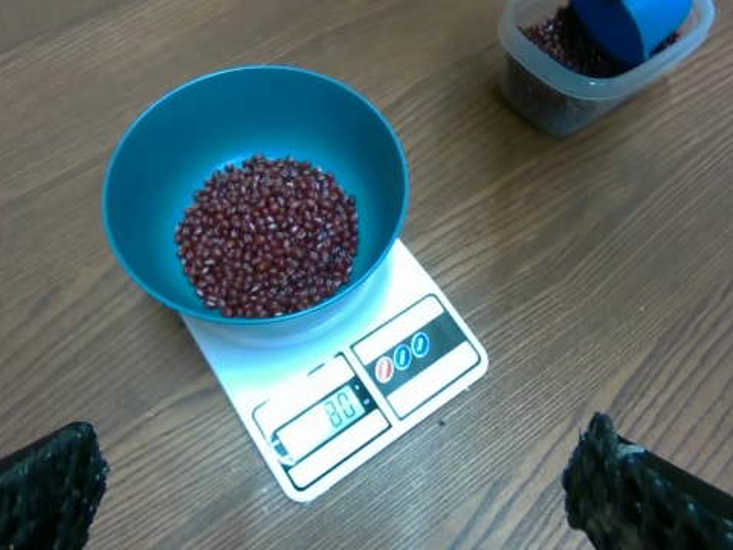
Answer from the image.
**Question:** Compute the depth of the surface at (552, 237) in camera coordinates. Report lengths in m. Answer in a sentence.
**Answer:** Looking through the camera, the surface at (552, 237) is about 0.383m away.

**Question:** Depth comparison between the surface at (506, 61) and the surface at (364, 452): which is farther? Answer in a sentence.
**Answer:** As for the surface at (506, 61) and the surface at (364, 452), the farther away is the surface at (506, 61).

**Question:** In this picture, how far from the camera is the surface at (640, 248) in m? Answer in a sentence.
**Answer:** The distance from the camera to the surface at (640, 248) is 0.383m.

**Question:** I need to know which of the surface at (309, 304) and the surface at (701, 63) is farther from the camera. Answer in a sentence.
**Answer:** Checking the surface at (309, 304) against the surface at (701, 63), the farther from the camera turns out to be the surface at (701, 63).

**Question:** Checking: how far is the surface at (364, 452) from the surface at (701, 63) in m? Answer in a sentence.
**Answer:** The distance from the surface at (364, 452) to the surface at (701, 63) is 0.465m.

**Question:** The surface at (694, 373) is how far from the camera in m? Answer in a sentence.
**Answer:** The distance from the camera to the surface at (694, 373) is 0.343m.

